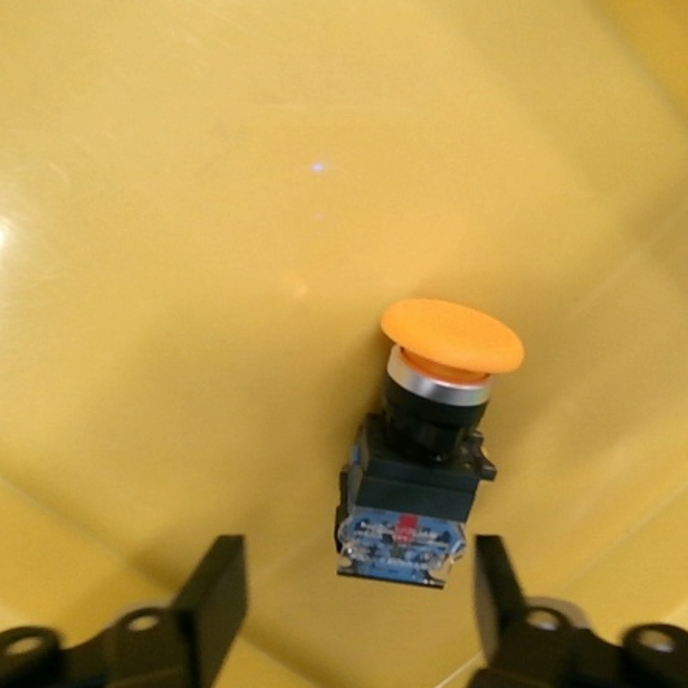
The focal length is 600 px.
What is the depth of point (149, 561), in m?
0.197
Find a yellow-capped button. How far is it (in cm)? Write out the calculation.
Pixel: (451, 341)
Edge pixels: (382, 324), (521, 359)
Size in the image = √((521 − 382)² + (359 − 324)²) = 143 px
True size ≈ 3.7 cm
Distance from the camera = focal length × true size ÷ size in the image = 600 × 3.7 ÷ 143 = 15.5 cm
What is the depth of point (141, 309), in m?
0.169
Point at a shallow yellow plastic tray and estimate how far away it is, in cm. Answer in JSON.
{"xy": [214, 175], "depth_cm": 15.9}
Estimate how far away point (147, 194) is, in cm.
15.9
